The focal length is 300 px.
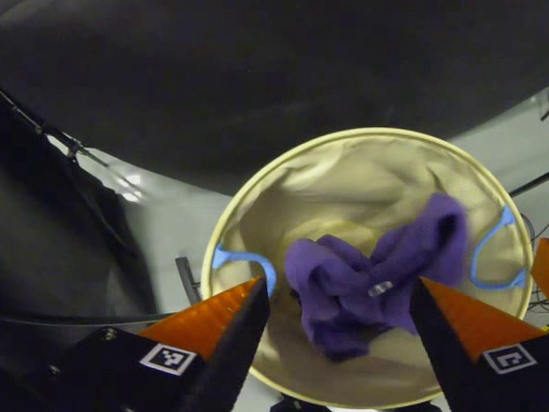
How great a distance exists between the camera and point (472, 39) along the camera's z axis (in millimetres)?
307

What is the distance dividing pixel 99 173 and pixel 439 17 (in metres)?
0.952

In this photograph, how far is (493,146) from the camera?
0.717 meters

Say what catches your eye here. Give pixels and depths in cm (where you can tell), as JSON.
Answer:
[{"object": "purple clothes", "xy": [371, 277]}, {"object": "laundry hamper", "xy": [266, 191], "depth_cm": 32.0}]

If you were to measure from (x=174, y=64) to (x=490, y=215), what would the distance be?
1.410 feet

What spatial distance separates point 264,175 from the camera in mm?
288

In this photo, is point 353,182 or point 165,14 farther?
point 353,182

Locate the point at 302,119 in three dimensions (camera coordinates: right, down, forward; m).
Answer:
(0.043, -0.162, 0.472)

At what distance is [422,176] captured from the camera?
1.202 ft

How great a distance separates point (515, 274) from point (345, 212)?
335 mm

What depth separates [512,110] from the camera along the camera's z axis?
727mm

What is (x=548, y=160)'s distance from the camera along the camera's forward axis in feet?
2.139

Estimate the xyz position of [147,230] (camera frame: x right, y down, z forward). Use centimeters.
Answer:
(-33.6, 8.2, 73.6)

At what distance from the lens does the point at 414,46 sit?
1.079ft

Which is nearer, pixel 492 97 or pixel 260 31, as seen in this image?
pixel 260 31

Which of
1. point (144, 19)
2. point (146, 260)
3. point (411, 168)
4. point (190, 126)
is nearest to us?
point (144, 19)

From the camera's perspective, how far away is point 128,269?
60.9 centimetres

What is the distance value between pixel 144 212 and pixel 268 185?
1.851ft
